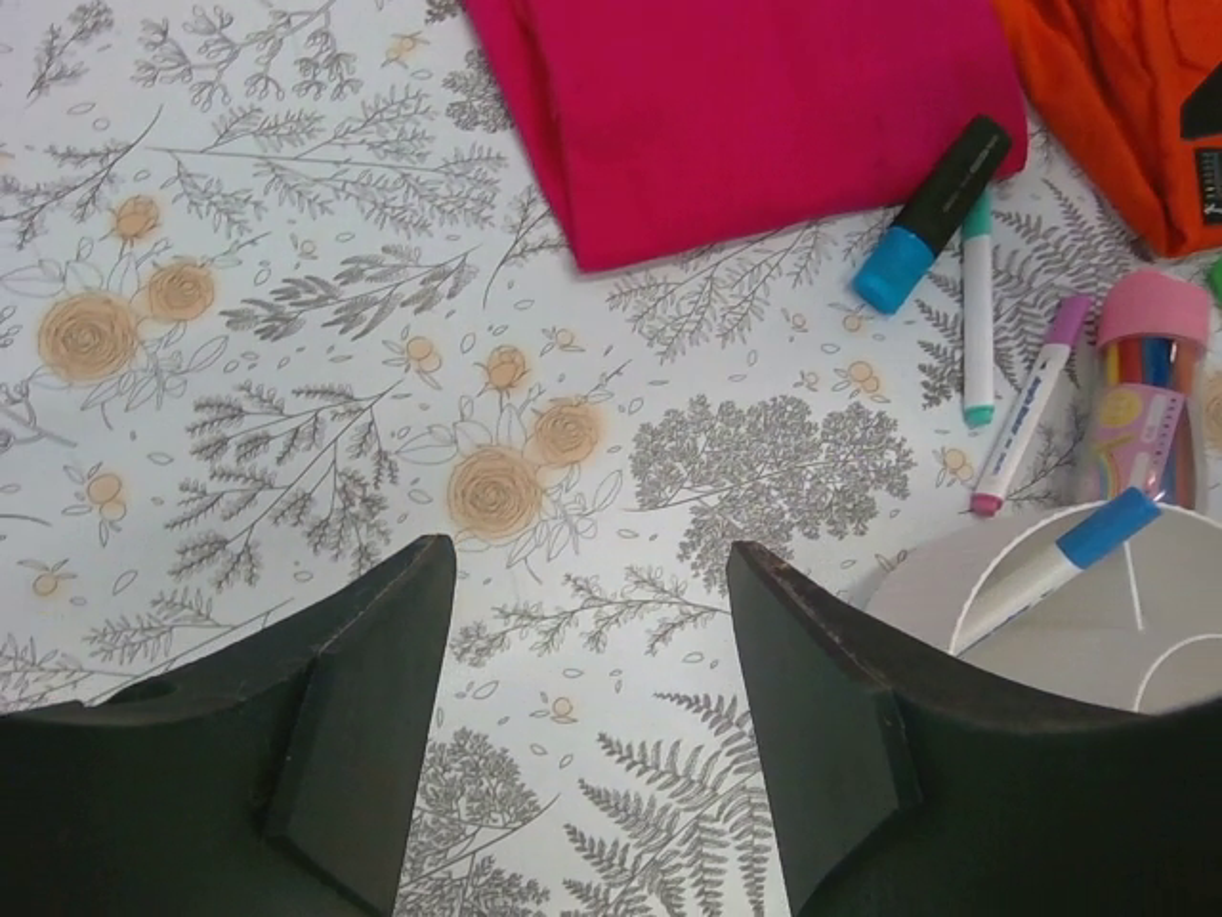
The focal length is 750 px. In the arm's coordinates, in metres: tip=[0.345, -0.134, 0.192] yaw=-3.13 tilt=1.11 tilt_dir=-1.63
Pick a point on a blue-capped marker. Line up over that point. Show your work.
Blue-capped marker: at (1117, 520)
Going straight down, the gripper lands at: (535, 599)
Gap right in the picture: about 0.181 m
Gap up in the picture: about 0.023 m
Picture right, in the arm's axes = (cos(yaw), sin(yaw)) = (cos(-3.13), sin(-3.13)) = (-1.000, -0.012)
Picture up, in the arm's axes = (-sin(yaw), cos(yaw)) = (0.012, -1.000)
Move = gap right * picture right + gap up * picture up = 0.181 * (-1.000, -0.012) + 0.023 * (0.012, -1.000) = (-0.181, -0.025) m
Goal = tip + move = (0.345, -0.134) + (-0.181, -0.025) = (0.164, -0.159) m
Distance to move = sqrt((-0.181)^2 + (-0.025)^2) = 0.183 m
Already lined up (within 0.02 m)? 0.183 >= 0.02, so no
